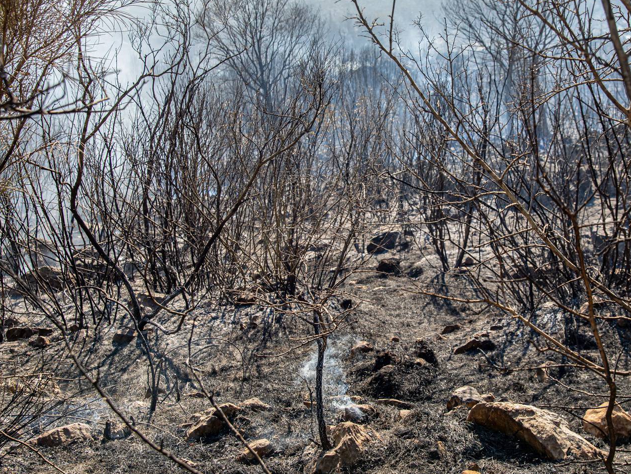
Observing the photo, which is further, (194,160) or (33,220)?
(33,220)

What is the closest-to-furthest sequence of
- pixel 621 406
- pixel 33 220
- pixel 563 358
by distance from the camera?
1. pixel 621 406
2. pixel 563 358
3. pixel 33 220

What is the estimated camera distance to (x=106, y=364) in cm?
391

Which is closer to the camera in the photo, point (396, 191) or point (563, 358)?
point (563, 358)

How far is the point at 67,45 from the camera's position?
3159 mm

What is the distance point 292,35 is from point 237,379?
61.1 feet

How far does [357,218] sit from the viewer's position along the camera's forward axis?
4.58m

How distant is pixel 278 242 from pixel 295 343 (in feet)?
3.12

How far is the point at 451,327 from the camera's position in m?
4.37

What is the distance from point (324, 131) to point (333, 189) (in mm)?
1232

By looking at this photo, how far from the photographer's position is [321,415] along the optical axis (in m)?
2.48

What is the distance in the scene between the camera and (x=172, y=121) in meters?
5.36

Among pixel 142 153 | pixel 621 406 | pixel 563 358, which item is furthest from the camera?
pixel 142 153

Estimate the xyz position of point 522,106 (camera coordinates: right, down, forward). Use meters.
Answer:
(1.33, -0.84, 3.58)

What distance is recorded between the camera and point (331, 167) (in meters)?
8.29

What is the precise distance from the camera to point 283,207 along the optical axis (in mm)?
4983

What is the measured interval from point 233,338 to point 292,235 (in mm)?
978

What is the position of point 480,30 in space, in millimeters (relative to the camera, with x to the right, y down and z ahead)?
(5075, -6365, 17242)

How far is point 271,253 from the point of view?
17.9 feet

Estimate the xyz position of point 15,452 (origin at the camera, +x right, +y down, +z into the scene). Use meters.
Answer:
(-1.25, 0.90, 2.61)

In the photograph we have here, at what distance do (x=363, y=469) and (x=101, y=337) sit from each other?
2707 millimetres

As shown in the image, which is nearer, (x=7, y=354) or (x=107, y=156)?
(x=7, y=354)

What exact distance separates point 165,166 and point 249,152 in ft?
3.02
